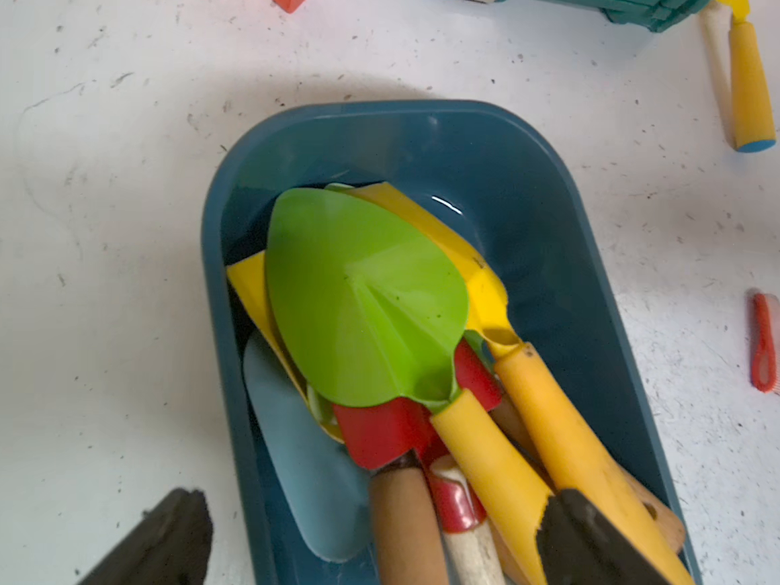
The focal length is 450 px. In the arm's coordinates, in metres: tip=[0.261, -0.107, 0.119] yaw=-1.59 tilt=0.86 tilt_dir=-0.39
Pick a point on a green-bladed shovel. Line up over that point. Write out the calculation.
Green-bladed shovel: pixel (366, 303)
Going straight down, the gripper lands at: (289, 469)
Offset right in the image ≈ 0.018 m
Offset up in the image ≈ 0.054 m
Image right, in the arm's axes = (cos(yaw), sin(yaw)) = (cos(-1.59), sin(-1.59)) = (-0.019, -1.000)
Image up, in the arm's axes = (-sin(yaw), cos(yaw)) = (1.000, -0.019)
Move = offset right × image right + offset up × image up = 0.018 × (-0.019, -1.000) + 0.054 × (1.000, -0.019) = (0.054, -0.019) m
Goal = tip + move = (0.261, -0.107) + (0.054, -0.019) = (0.315, -0.126) m
Distance to move = √(0.054² + (-0.019)²) = 0.057 m
Lined up to begin with (within 0.02 m)? 0.057 ≥ 0.02, so no
